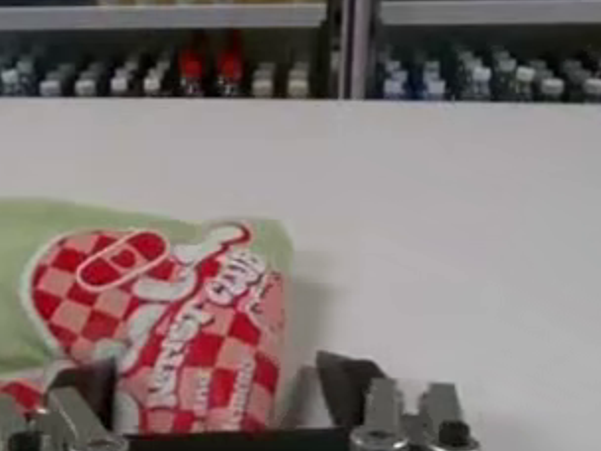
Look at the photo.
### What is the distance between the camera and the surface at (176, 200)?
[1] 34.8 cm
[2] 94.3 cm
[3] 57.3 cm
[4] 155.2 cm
[1]

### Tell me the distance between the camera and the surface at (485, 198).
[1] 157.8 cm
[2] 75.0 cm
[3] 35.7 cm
[3]

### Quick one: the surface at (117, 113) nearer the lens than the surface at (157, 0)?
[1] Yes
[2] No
[1]

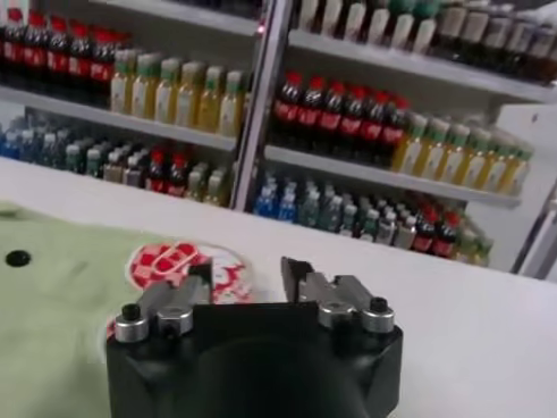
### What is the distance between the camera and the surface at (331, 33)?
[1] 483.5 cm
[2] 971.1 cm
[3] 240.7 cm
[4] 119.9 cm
[4]

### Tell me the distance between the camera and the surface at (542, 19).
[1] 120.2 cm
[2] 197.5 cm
[1]

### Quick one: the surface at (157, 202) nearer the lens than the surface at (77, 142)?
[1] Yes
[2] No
[1]

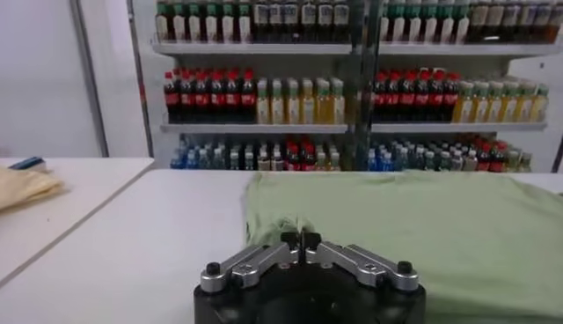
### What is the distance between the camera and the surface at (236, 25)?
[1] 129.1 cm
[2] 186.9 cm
[1]

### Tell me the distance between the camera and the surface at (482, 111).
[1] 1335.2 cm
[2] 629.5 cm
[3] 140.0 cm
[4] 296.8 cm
[3]

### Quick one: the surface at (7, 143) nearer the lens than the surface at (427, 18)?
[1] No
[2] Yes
[1]

